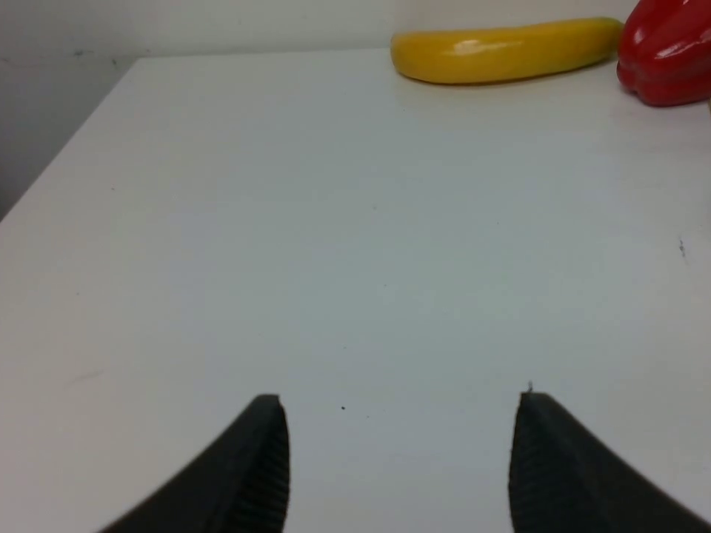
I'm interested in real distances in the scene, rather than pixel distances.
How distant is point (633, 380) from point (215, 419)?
177mm

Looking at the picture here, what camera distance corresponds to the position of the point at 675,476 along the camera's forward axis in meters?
0.243

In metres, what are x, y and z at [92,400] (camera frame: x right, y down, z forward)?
(-0.116, 0.059, 0.303)

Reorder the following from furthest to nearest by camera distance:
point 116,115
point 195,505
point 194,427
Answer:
point 116,115, point 194,427, point 195,505

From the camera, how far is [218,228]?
0.389 meters

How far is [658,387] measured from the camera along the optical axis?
0.273m

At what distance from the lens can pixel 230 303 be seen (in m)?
0.341

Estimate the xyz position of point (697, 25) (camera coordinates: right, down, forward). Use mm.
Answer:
(207, -146, 401)

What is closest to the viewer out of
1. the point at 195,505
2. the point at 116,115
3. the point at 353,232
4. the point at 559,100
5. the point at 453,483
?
the point at 195,505

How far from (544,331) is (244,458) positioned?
235mm

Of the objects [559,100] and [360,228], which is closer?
[360,228]

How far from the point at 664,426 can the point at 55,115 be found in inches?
23.66

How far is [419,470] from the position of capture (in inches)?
10.13

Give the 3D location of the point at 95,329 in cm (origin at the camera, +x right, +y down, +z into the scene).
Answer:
(-12.7, 3.1, 33.6)

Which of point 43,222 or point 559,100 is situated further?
point 559,100

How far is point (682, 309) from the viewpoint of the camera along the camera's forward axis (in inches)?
11.97

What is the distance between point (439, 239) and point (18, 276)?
0.756 ft

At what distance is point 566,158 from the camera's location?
1.332 ft

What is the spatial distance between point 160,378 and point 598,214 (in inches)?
9.52

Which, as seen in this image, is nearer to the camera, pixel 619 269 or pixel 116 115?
pixel 619 269

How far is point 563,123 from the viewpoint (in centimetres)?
43.6

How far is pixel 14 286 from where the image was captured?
36.9cm

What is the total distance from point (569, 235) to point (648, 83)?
0.144 metres
